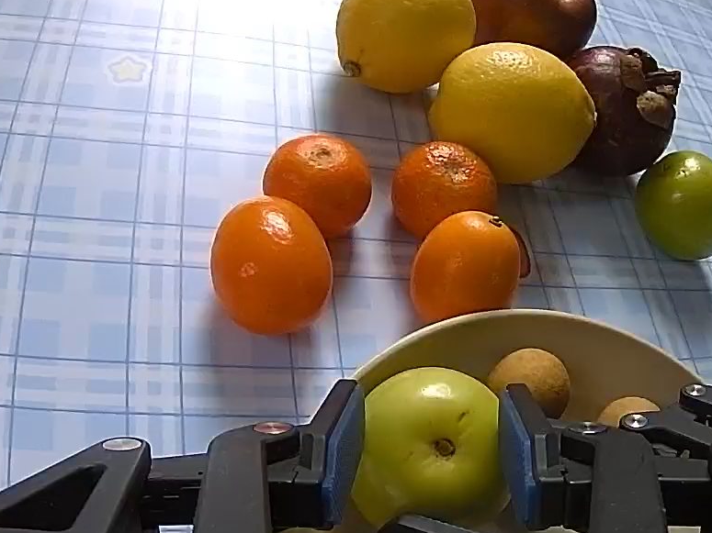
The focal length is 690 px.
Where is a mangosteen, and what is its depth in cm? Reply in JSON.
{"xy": [628, 110], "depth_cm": 28.3}
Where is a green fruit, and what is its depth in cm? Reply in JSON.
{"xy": [431, 440], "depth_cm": 15.4}
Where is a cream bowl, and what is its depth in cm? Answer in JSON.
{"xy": [592, 339], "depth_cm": 22.9}
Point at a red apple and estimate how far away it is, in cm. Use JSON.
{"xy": [532, 0], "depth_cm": 29.7}
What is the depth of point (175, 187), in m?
0.230
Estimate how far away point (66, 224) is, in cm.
20.5
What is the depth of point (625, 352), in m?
0.233
